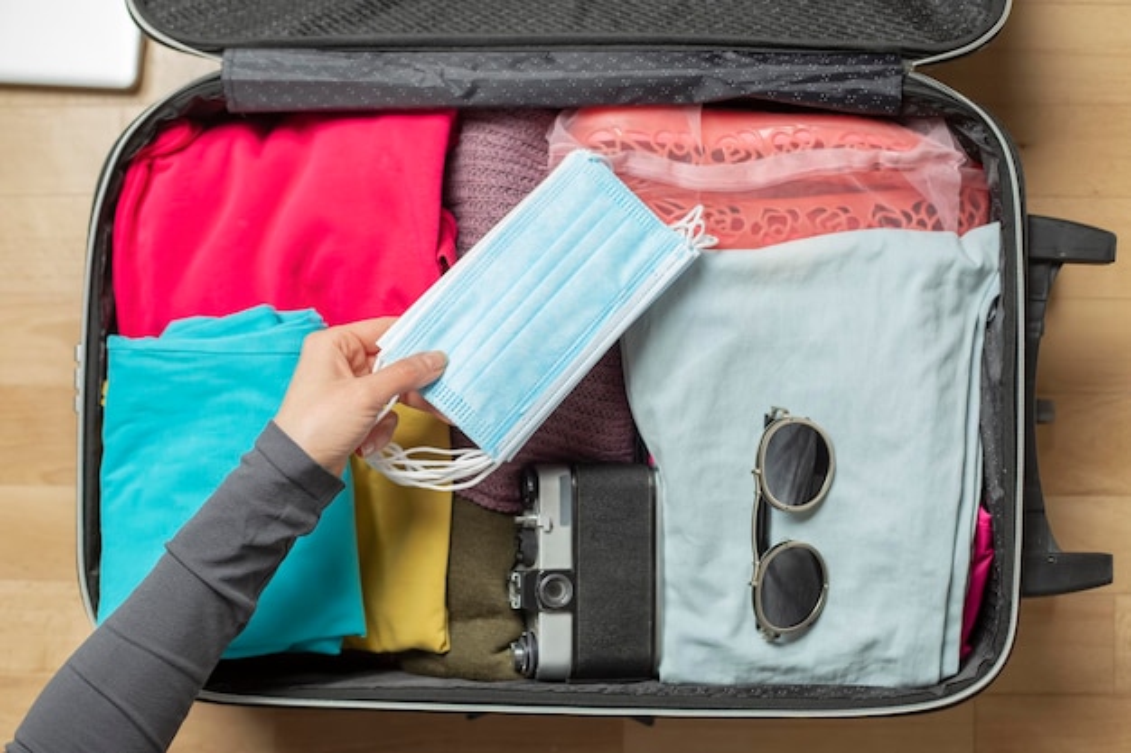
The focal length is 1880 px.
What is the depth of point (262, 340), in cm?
112.1
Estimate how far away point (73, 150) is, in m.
1.31
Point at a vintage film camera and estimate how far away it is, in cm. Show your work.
Pixel: (586, 573)
Opposite edges: (584, 678), (589, 464)
Apparent size = √((589 − 584)² + (678 − 464)²) = 214 px
Real size ≈ 13.0 cm
Distance = focal length × real size / apparent size = 1880 × 13.0 / 214 = 114.2 cm
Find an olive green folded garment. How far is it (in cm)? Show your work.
Pixel: (476, 600)
Opposite edges: (467, 678), (486, 510)
Apparent size = √((486 − 467)² + (678 − 510)²) = 169 px
Real size ≈ 10.6 cm
Distance = focal length × real size / apparent size = 1880 × 10.6 / 169 = 117.9 cm
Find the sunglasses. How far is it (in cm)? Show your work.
Pixel: (788, 492)
Opposite edges: (783, 634), (794, 416)
Apparent size = √((794 − 783)² + (634 − 416)²) = 218 px
Real size ≈ 13.2 cm
Distance = focal length × real size / apparent size = 1880 × 13.2 / 218 = 113.8 cm
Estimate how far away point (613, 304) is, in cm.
111.4
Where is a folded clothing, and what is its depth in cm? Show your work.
Pixel: (880, 430)
Opposite edges: (797, 679), (844, 235)
Apparent size = √((844 − 797)² + (679 − 235)²) = 446 px
Real size ≈ 27.0 cm
Distance = focal length × real size / apparent size = 1880 × 27.0 / 446 = 113.8 cm
